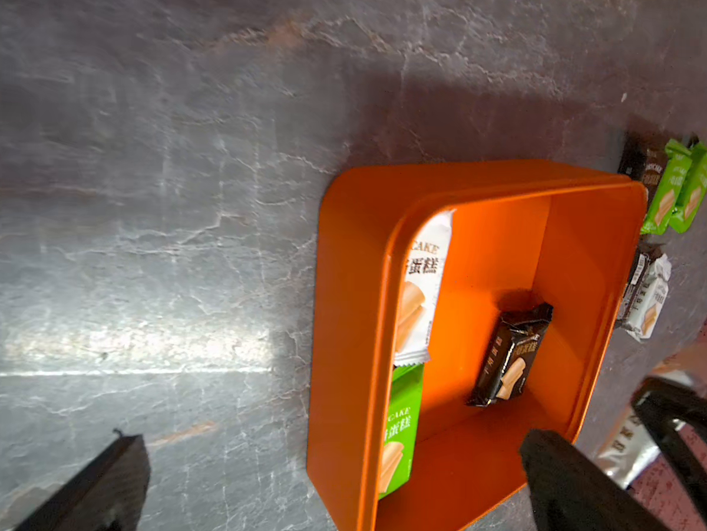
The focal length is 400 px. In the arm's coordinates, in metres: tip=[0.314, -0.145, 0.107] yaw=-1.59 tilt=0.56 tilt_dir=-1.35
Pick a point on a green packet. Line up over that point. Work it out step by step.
Green packet: at (394, 474)
Spot straight below the gripper: (222, 286)
Offset right in the image: about 0.075 m
Offset up in the image: about -0.116 m
Image right, in the arm's axes = (cos(yaw), sin(yaw)) = (cos(-1.59), sin(-1.59)) = (-0.019, -1.000)
Image up, in the arm's axes = (-sin(yaw), cos(yaw)) = (1.000, -0.019)
Move = offset right * image right + offset up * image up = 0.075 * (-0.019, -1.000) + (-0.116) * (1.000, -0.019) = (-0.117, -0.073) m
Goal = tip + move = (0.314, -0.145) + (-0.117, -0.073) = (0.197, -0.218) m
Length of the move = sqrt((-0.117)^2 + (-0.073)^2) = 0.138 m
Already lined up (within 0.02 m)? 0.138 >= 0.02, so no
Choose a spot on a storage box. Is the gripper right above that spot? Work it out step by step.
Storage box: at (547, 221)
Spot straight below the gripper: (222, 286)
Offset right in the image: about 0.227 m
Offset up in the image: about -0.012 m (measured in the arm's xy plane; from this camera angle, the point appears above the landing spot)
Image right, in the arm's axes = (cos(yaw), sin(yaw)) = (cos(-1.59), sin(-1.59)) = (-0.019, -1.000)
Image up, in the arm's axes = (-sin(yaw), cos(yaw)) = (1.000, -0.019)
Move = offset right * image right + offset up * image up = 0.227 * (-0.019, -1.000) + (-0.012) * (1.000, -0.019) = (-0.016, -0.227) m
Goal = tip + move = (0.314, -0.145) + (-0.016, -0.227) = (0.298, -0.372) m
Length of the move = sqrt((-0.016)^2 + (-0.227)^2) = 0.228 m
Lined up (within 0.02 m)? 0.228 >= 0.02, so no
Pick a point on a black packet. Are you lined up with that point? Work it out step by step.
Black packet: at (519, 331)
Spot straight below the gripper: (222, 286)
Offset right in the image: about 0.190 m
Offset up in the image: about -0.075 m
Image right, in the arm's axes = (cos(yaw), sin(yaw)) = (cos(-1.59), sin(-1.59)) = (-0.019, -1.000)
Image up, in the arm's axes = (-sin(yaw), cos(yaw)) = (1.000, -0.019)
Move = offset right * image right + offset up * image up = 0.190 * (-0.019, -1.000) + (-0.075) * (1.000, -0.019) = (-0.079, -0.189) m
Goal = tip + move = (0.314, -0.145) + (-0.079, -0.189) = (0.235, -0.334) m
Length of the move = sqrt((-0.079)^2 + (-0.189)^2) = 0.205 m
Lined up (within 0.02 m)? 0.205 >= 0.02, so no
